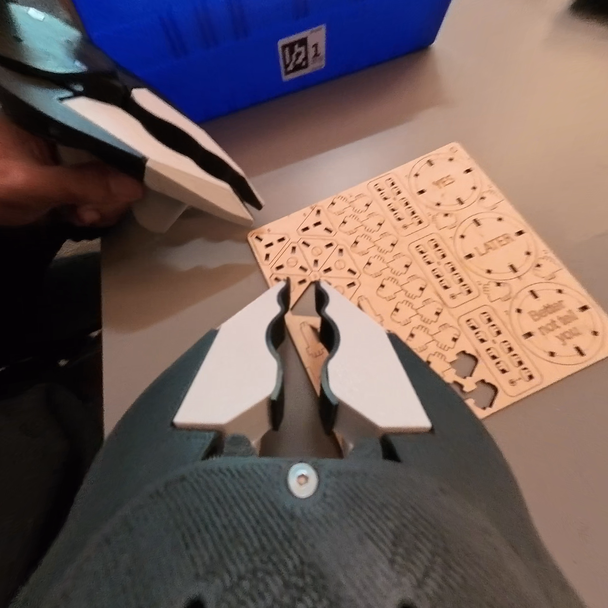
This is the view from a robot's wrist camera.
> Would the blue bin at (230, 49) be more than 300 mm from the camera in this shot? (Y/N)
N
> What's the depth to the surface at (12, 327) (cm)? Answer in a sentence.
The surface at (12, 327) is at a depth of 22.3 cm.
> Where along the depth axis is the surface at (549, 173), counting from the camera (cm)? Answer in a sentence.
The surface at (549, 173) sits 19.6 cm from the camera.
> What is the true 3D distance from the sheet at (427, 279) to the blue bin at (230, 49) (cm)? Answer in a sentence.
In the real scene, the sheet at (427, 279) and the blue bin at (230, 49) are separated by 22.5 cm, point to point.
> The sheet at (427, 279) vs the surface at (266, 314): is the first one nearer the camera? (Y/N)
N
